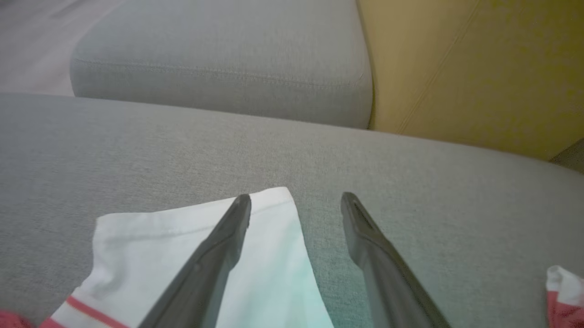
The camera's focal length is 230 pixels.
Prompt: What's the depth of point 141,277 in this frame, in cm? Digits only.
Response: 13.6

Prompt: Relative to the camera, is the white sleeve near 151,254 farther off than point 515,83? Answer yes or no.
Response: no

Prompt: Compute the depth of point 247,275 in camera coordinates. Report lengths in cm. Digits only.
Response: 13.9

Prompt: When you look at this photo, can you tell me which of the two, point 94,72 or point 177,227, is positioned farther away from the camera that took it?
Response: point 94,72

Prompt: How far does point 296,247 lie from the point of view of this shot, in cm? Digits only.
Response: 15.2

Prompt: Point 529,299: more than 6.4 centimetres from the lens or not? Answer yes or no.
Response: yes

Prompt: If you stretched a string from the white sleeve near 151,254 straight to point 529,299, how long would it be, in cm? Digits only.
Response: 25.6

